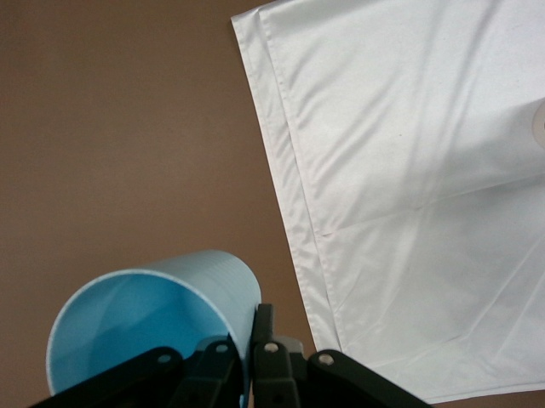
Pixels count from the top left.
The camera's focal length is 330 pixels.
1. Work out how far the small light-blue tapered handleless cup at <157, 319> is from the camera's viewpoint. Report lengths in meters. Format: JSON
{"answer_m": 0.187}
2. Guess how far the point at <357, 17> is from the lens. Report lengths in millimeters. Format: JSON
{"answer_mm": 465}
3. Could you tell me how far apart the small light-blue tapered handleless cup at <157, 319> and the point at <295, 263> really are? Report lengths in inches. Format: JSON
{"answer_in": 14.5}
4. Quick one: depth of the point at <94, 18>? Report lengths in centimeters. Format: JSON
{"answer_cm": 49.0}
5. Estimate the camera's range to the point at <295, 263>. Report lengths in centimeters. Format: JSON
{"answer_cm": 54.0}
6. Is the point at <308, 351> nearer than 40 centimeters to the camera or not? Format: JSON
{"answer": false}
